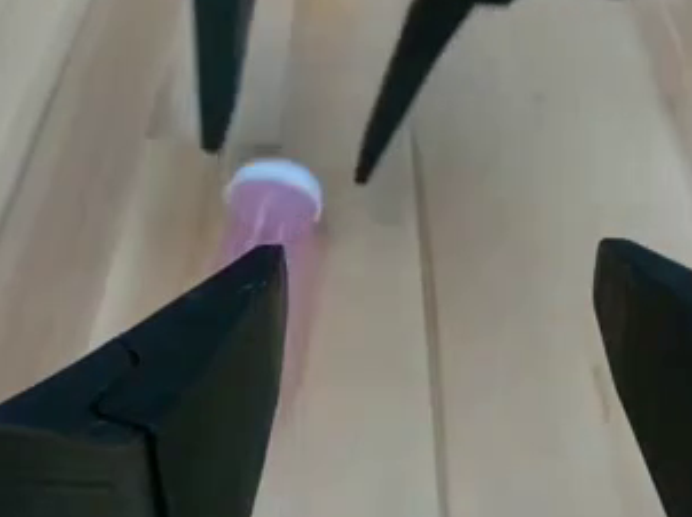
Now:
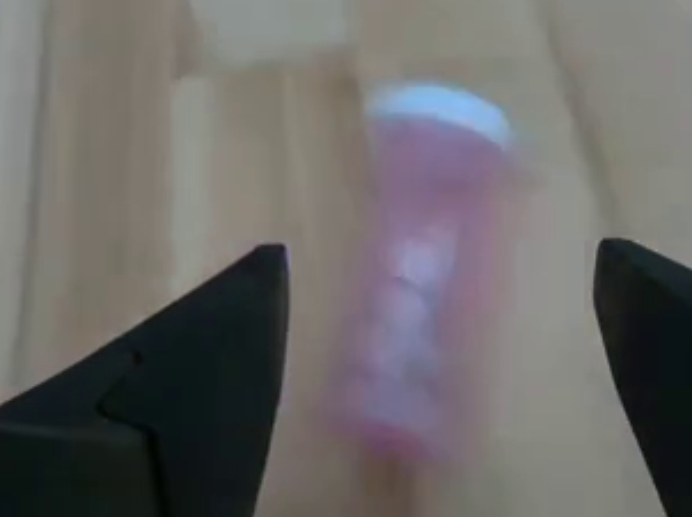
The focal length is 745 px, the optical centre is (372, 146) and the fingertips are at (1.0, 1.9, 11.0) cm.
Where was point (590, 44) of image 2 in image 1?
[432, 164]
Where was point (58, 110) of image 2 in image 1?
[52, 137]
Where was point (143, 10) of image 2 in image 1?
[135, 88]
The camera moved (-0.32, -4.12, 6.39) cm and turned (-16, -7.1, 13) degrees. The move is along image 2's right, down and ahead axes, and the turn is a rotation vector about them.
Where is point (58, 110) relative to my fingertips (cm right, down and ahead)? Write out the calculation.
Match in image 1: (52, 137)
Lens distortion: small
With the camera's turn undone = (52, 137) rotated by (16, 7.1, -13) degrees = (131, -8)
Shift in y = -8 - 110 = -118 px
Pixels from centre = -8 - 146 = -154 px
Depth = (focal length * move down - pixels from centre * move ahead) / shift = (745 * (-4.12) - (-154) * 6.39) / (-118) = (-3069.4 - (-984.06)) / (-118) = -2085.34 / (-118) = 17.7 cm
Right of the camera = (x - centre x) * depth / focal length = (58 - 372) * 17.7 / 745 = -7.5 cm
Down from the camera = (y - centre y) * depth / focal length = (110 - 146) * 17.7 / 745 = -0.9 cm
From the fingertips = (right, down, depth) - fingertips = (-7.5, -0.9, 17.7) - (1.0, 1.9, 11.0) = (-8.5, -2.8, 6.7) cm
Is that point where the fingertips would close? no
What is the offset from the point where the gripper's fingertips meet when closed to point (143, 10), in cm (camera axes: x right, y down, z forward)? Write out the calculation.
Match in image 1: (135, 88)
Lens distortion: small
With the camera's turn undone = (135, 88) rotated by (16, 7.1, -13) degrees = (193, -77)
Shift in y = -77 - 10 = -87 px
Pixels from centre = -77 - 146 = -223 px
Depth = (focal length * move down - pixels from centre * move ahead) / shift = (745 * (-4.12) - (-223) * 6.39) / (-87) = (-3069.4 - (-1424.97)) / (-87) = -1644.43 / (-87) = 18.9 cm
Right of the camera = (x - centre x) * depth / focal length = (143 - 372) * 18.9 / 745 = -5.8 cm
Down from the camera = (y - centre y) * depth / focal length = (10 - 146) * 18.9 / 745 = -3.5 cm
From the fingertips = (right, down, depth) - fingertips = (-5.8, -3.5, 18.9) - (1.0, 1.9, 11.0) = (-6.8, -5.4, 7.9) cm
Is that point where the fingertips would close? no
